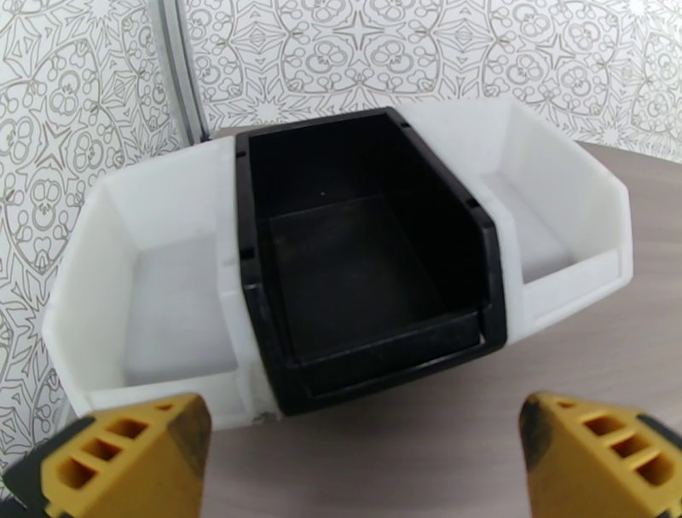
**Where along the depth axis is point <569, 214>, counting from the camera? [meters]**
0.241

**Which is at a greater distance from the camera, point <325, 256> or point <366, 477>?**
point <325, 256>

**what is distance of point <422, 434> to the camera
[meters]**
0.167

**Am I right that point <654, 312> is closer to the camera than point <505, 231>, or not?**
no

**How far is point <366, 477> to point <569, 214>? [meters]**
0.233

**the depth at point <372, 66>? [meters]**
0.384

